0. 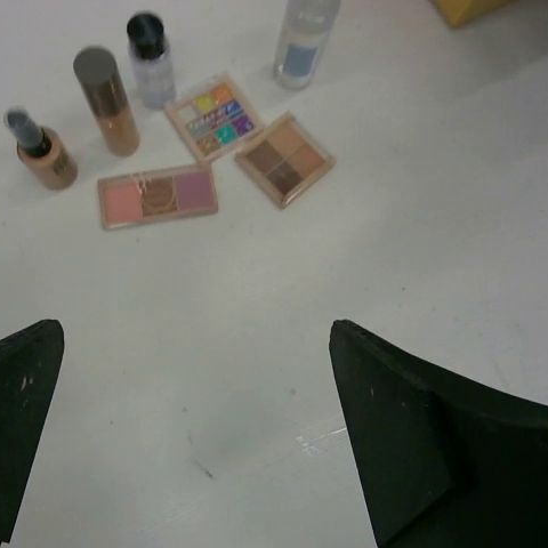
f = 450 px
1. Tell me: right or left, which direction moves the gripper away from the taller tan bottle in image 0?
Right
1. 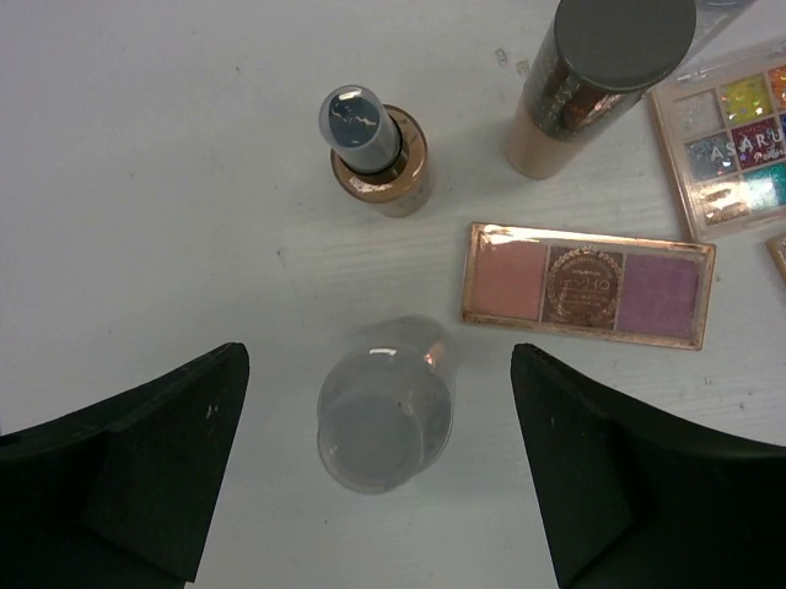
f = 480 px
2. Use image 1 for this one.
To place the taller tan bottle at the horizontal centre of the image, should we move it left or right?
Left
